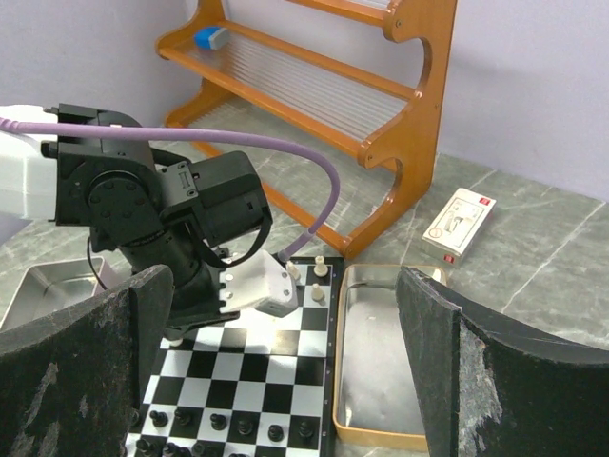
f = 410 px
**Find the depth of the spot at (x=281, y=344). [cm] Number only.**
48.2

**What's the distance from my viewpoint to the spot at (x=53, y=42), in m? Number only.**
0.652

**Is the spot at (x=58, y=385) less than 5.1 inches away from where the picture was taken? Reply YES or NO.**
YES

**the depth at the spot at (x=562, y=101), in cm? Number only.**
53.5

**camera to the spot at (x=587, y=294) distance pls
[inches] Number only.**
19.4

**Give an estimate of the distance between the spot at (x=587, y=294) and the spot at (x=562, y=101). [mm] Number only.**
247

